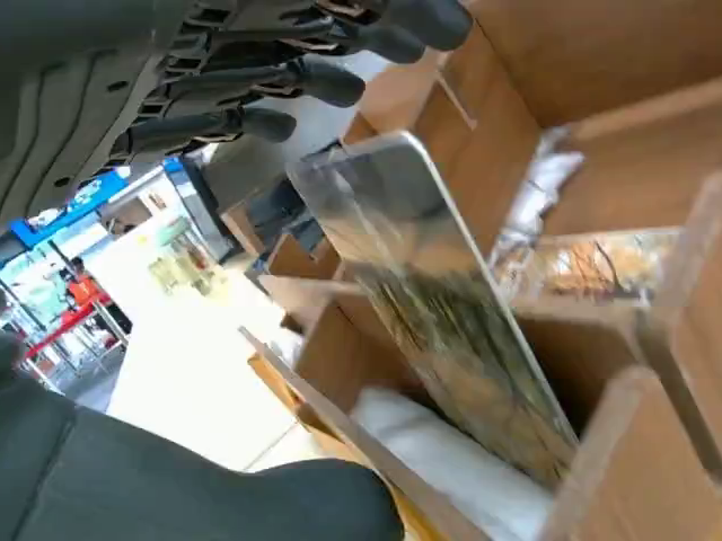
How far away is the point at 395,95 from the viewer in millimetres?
214

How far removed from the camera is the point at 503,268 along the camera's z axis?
0.145 m

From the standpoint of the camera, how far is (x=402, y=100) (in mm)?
212

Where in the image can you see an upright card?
[431,293]

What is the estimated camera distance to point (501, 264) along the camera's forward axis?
0.148m
